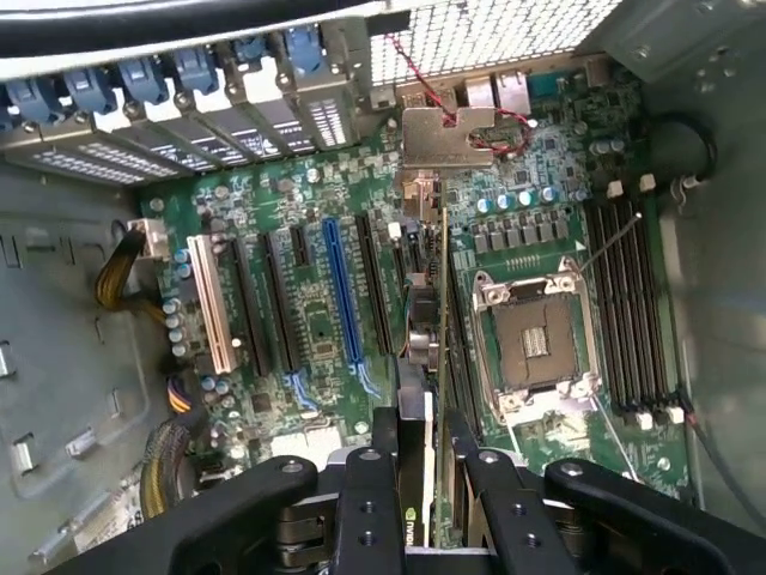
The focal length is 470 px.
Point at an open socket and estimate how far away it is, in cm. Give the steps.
Pixel: (536, 343)
Endpoints: (525, 278), (544, 414)
Span in the image = √((544 - 525)² + (414 - 278)²) = 137 px
Physical span ≈ 8.7 cm
Distance from the camera = focal length · physical span / span in the image = 470 · 8.7 / 137 = 29.8 cm
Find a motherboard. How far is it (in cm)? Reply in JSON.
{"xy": [311, 325], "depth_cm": 30.2}
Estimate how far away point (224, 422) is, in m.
0.307
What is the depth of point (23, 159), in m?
0.197
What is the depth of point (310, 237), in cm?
29.7
